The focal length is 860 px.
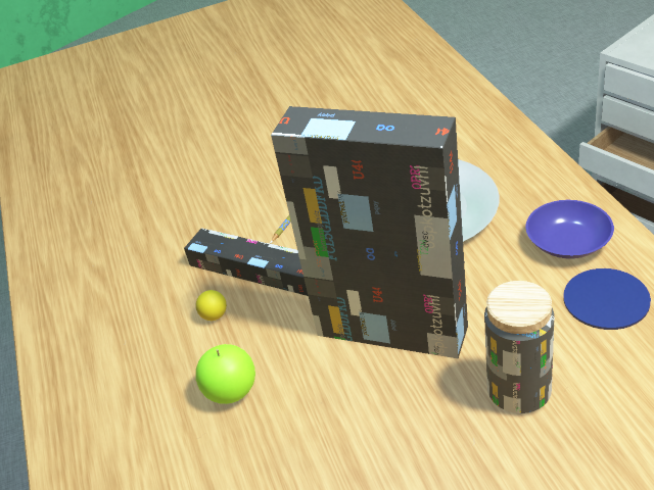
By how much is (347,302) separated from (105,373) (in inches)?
12.75

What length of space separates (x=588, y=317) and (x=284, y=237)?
0.433 metres

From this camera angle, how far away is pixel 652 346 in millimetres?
981

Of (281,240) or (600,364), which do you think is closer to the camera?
(600,364)

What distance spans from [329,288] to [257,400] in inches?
6.20

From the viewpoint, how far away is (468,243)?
3.790 feet

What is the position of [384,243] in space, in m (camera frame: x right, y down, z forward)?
(0.062, -0.002, 0.921)

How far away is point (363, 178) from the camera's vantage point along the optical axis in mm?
868

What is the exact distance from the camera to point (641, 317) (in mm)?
1009

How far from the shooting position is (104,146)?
147.4 centimetres

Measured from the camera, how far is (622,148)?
84.55 inches

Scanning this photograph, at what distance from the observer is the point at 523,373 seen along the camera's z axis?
0.887 meters

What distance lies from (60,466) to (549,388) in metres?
0.555

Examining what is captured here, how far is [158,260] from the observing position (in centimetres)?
122.5

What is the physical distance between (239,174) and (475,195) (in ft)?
1.239

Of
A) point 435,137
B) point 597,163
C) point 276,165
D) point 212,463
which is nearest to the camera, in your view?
point 435,137

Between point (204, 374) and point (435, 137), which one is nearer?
point (435, 137)

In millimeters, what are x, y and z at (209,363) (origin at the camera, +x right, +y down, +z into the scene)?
(-133, 136, 978)

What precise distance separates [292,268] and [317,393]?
0.186m

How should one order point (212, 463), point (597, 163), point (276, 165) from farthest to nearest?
1. point (597, 163)
2. point (276, 165)
3. point (212, 463)

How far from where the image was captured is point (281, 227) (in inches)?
48.31

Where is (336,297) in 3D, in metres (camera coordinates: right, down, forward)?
(0.011, 0.062, 1.008)
